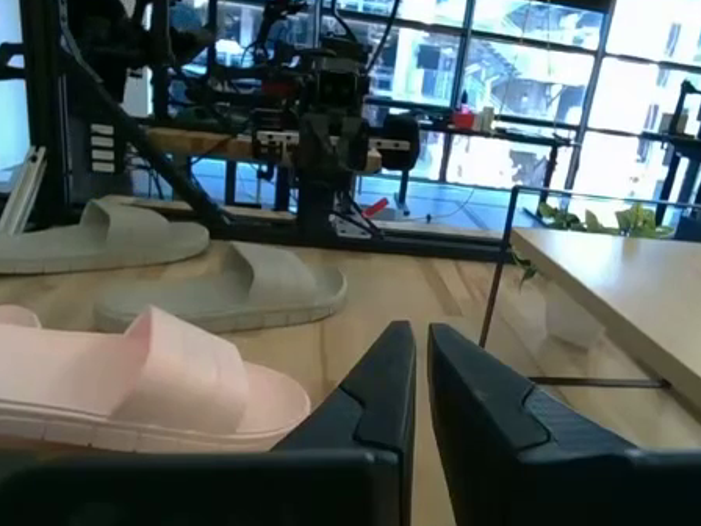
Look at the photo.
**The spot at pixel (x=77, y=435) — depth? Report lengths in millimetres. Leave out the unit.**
310

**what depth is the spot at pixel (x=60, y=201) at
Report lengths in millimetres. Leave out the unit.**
715

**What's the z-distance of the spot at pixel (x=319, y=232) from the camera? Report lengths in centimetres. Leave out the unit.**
76.6

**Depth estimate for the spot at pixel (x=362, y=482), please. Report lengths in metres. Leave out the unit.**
0.035

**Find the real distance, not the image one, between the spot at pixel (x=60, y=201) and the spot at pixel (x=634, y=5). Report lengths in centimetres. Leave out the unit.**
487.1

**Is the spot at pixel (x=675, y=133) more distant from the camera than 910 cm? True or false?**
False.

